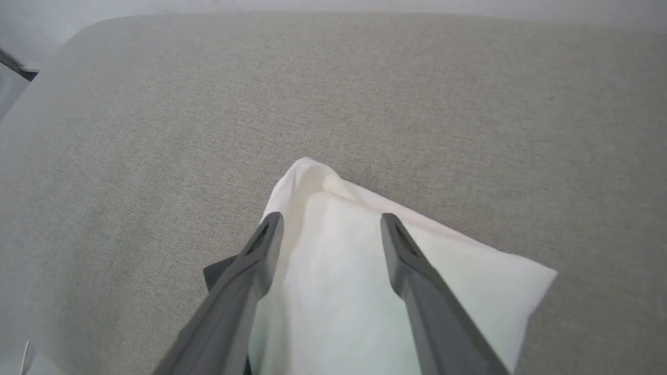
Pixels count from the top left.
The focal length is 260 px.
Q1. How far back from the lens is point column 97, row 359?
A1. around 19.7 cm

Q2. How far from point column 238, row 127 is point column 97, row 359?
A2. around 22.8 cm

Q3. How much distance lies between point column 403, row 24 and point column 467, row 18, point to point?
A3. around 6.9 cm

